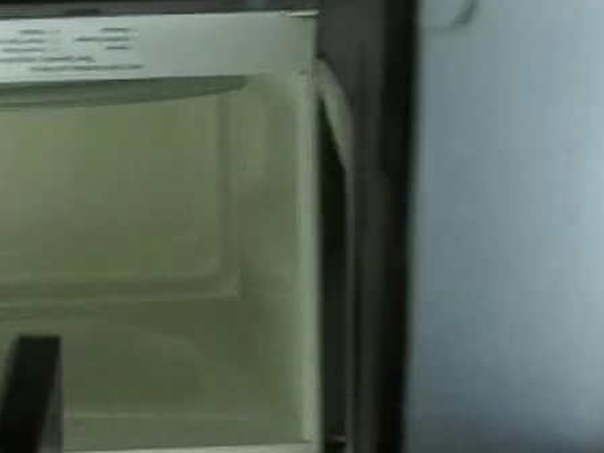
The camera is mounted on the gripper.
Is the point at 168,242 or the point at 94,384 the nearer one?
Answer:
the point at 94,384
i need the depth for the point at 232,73
No need to be exact.
Answer:
roughly 48 cm
Please tell me the depth of the point at 159,209 as seen from the camera. No need to be exact.
Answer:
roughly 76 cm
I want to know how far the point at 37,361 is from the camera. No need to be exact.
Answer:
roughly 14 cm
Camera-to-point at 190,251 range? No need to be exact.
Answer:
roughly 77 cm
Quick one: depth of the point at 261,64? No need to be exact.
Answer:
roughly 48 cm
